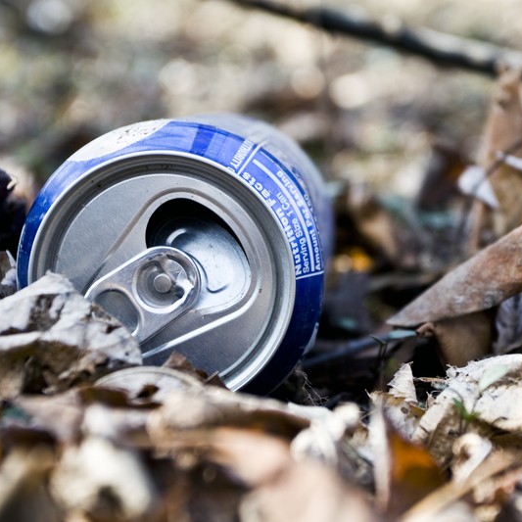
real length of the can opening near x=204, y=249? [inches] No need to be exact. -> I'd say 1 inch.
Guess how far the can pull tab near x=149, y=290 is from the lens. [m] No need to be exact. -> It's roughly 0.24 meters from the lens.
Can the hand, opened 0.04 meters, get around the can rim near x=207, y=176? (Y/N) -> N.
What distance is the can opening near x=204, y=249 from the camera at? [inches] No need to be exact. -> Approximately 10 inches.
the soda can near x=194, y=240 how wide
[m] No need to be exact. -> Maybe 0.06 meters.
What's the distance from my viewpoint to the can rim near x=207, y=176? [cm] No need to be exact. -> It's roughly 24 centimeters from the lens.
